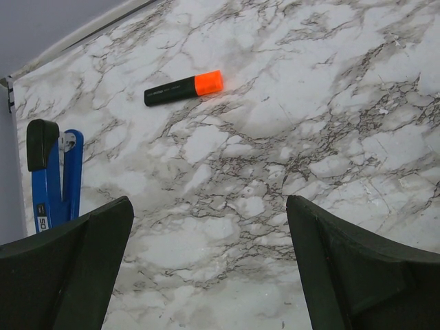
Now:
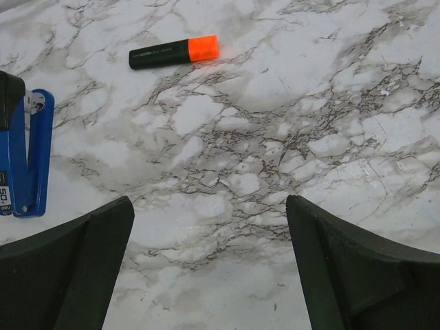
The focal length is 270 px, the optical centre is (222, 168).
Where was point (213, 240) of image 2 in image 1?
[223, 261]
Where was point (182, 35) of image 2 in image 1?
[190, 72]
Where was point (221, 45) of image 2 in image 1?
[225, 78]
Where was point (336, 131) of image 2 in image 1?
[336, 152]
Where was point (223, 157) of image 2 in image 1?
[230, 182]
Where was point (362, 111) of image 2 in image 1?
[361, 131]
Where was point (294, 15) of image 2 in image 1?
[292, 44]
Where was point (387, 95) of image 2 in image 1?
[386, 113]
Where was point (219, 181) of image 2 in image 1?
[227, 205]
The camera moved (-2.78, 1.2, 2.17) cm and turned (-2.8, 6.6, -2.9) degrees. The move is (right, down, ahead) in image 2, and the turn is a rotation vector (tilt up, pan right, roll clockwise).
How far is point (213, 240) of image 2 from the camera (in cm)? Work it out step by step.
In image 1: (223, 261)
Lens distortion: small
Without the rotation = (223, 261) rotated by (2.8, -6.6, 2.9) degrees = (188, 246)
Disparity in x = 188 - 213 = -25 px
Pixels from centre = 188 - 222 = -34 px
Depth = (focal length * move right - pixels from centre * move ahead) / disparity = (270 * (-2.78) - (-34) * 2.17) / (-25) = (-750.6 - (-73.78)) / (-25) = -676.82 / (-25) = 27.1 cm
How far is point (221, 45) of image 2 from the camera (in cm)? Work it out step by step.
In image 1: (225, 78)
Lens distortion: small
Without the rotation = (225, 78) rotated by (2.8, -6.6, 2.9) degrees = (199, 62)
Disparity in x = 199 - 221 = -22 px
Pixels from centre = 199 - 222 = -23 px
Depth = (focal length * move right - pixels from centre * move ahead) / disparity = (270 * (-2.78) - (-23) * 2.17) / (-22) = (-750.6 - (-49.91)) / (-22) = -700.69 / (-22) = 31.8 cm
